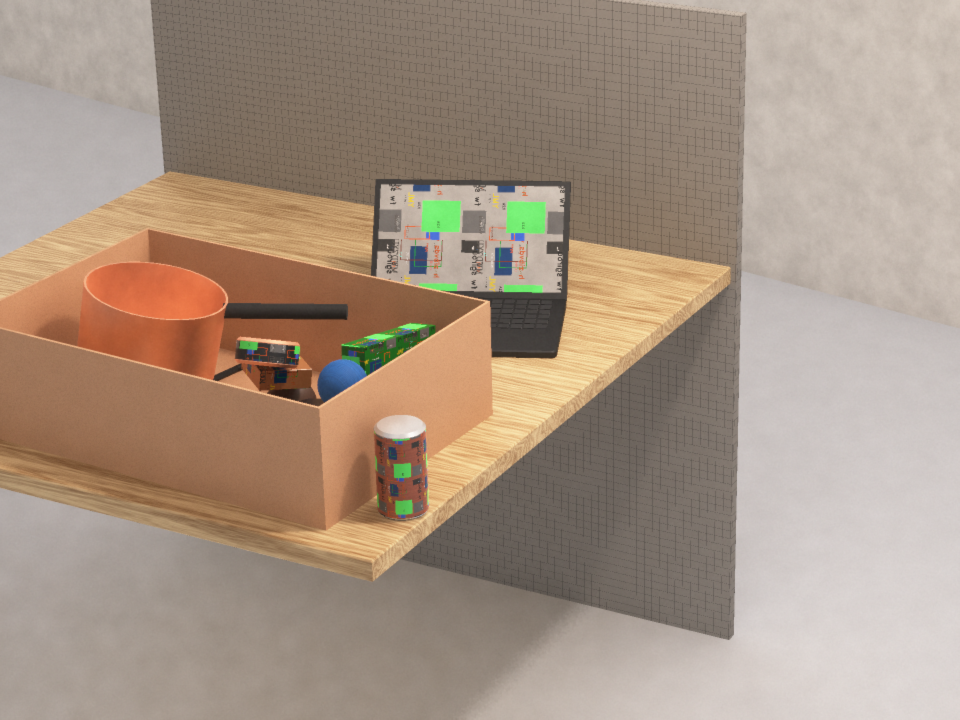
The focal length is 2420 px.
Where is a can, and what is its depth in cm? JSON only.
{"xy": [267, 352], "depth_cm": 319.1}
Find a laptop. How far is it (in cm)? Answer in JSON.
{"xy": [482, 251], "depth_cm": 375.2}
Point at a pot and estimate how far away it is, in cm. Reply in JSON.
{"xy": [170, 301], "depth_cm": 346.3}
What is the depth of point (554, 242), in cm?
374.3
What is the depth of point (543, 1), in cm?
385.5
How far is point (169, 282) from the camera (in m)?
3.453
